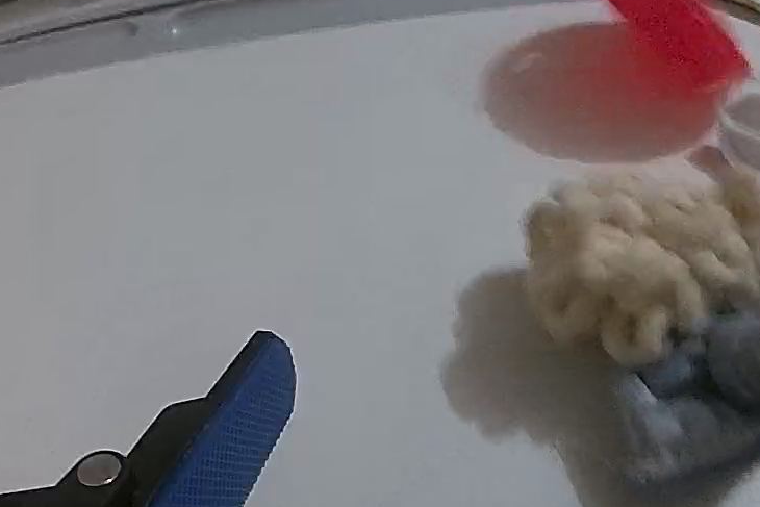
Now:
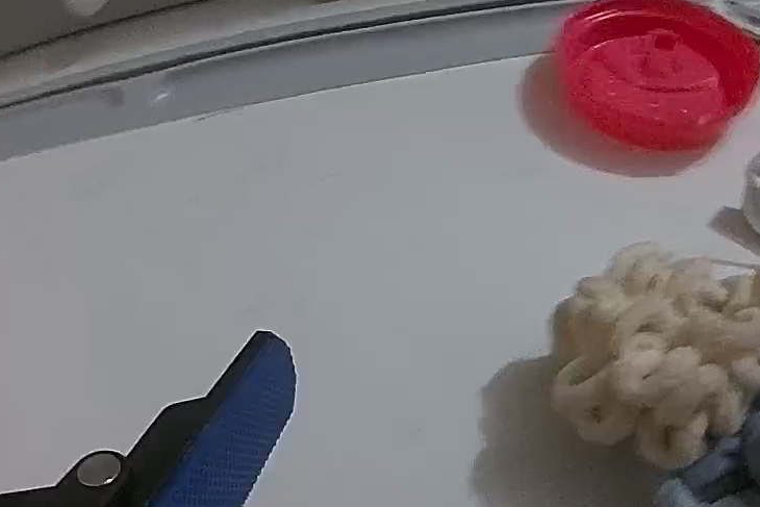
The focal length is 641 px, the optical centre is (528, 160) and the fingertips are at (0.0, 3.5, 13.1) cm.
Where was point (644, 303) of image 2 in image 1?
[611, 201]
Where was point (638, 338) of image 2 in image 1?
[602, 229]
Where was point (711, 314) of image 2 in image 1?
[675, 212]
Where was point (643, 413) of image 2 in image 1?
[606, 303]
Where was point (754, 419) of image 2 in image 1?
[719, 325]
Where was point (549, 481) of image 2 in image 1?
[516, 379]
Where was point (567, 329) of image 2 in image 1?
[539, 228]
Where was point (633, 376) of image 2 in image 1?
[595, 262]
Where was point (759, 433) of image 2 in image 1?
[723, 337]
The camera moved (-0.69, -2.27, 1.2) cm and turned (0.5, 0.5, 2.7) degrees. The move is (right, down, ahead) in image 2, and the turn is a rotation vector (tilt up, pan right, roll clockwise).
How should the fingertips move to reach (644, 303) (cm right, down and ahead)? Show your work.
Same point in image 1: (611, 201)
Lens distortion: small
Without the rotation = (611, 201) rotated by (-0.5, -0.5, -2.7) degrees = (607, 203)
Disparity in y = 203 - 303 = -100 px
Pixels from centre = 203 - 160 = 43 px
Depth = (focal length * move down - pixels from centre * move ahead) / disparity = (641 * (-2.27) - 43 * 1.2) / (-100) = (-1455.07 - 51.6) / (-100) = -1506.67 / (-100) = 15.1 cm
Right of the camera = (x - centre x) * depth / focal length = (644 - 528) * 15.1 / 641 = 2.7 cm
Down from the camera = (y - centre y) * depth / focal length = (303 - 160) * 15.1 / 641 = 3.4 cm
Offset = (right, down, depth) - fingertips = (2.7, 3.4, 15.1) - (0.0, 3.5, 13.1) = (2.7, -0.1, 2.0) cm
Would the fingertips close on that exact spot? no
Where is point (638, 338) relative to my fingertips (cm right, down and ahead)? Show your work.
Same point in image 1: (602, 229)
Lens distortion: small
Without the rotation = (602, 229) rotated by (-0.5, -0.5, -2.7) degrees = (600, 231)
Disparity in y = 231 - 338 = -107 px
Pixels from centre = 231 - 160 = 71 px
Depth = (focal length * move down - pixels from centre * move ahead) / disparity = (641 * (-2.27) - 71 * 1.2) / (-107) = (-1455.07 - 85.2) / (-107) = -1540.27 / (-107) = 14.4 cm
Right of the camera ~ 2.6 cm
Down from the camera ~ 4.2 cm
Offset = (right, down, depth) - fingertips = (2.6, 4.2, 14.4) - (0.0, 3.5, 13.1) = (2.6, 0.7, 1.3) cm
Would the fingertips close on that exact spot? maybe
